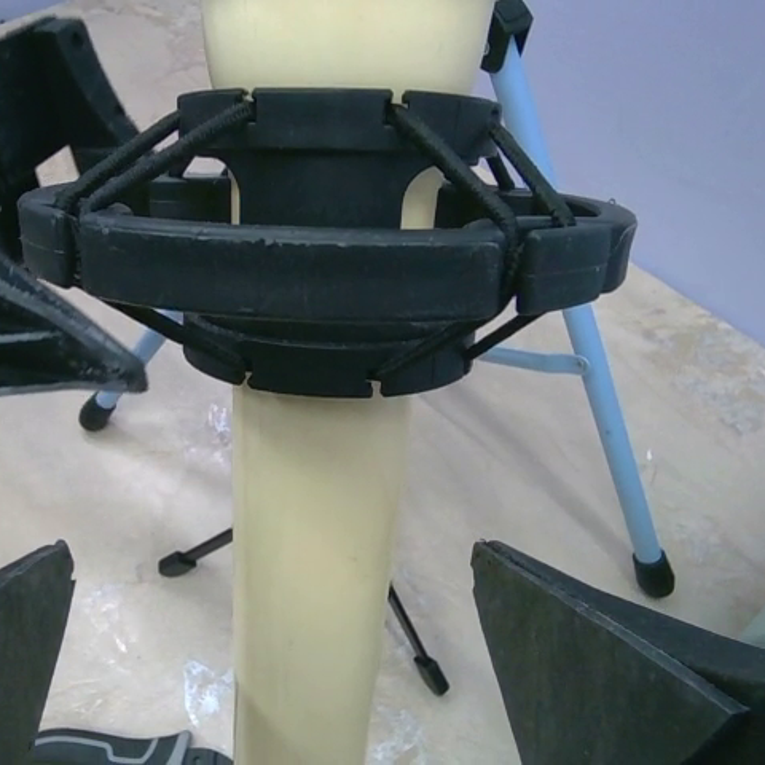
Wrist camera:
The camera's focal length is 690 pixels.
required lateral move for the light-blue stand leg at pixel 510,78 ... right
